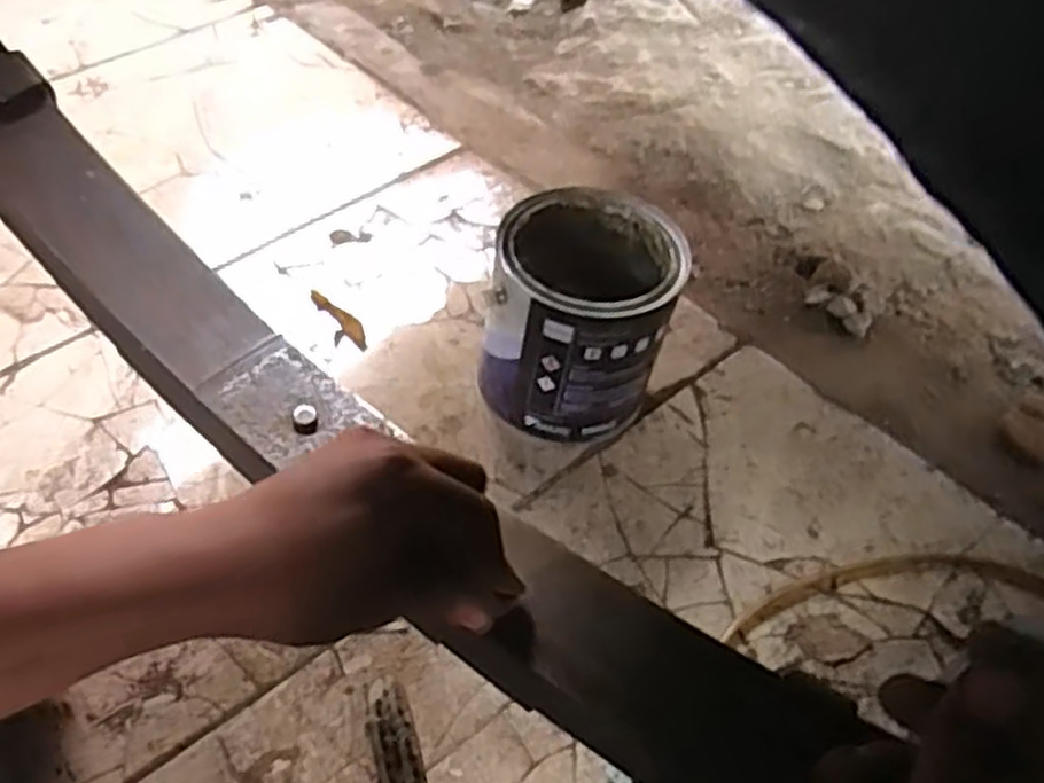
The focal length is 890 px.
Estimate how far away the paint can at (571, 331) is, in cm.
76.1
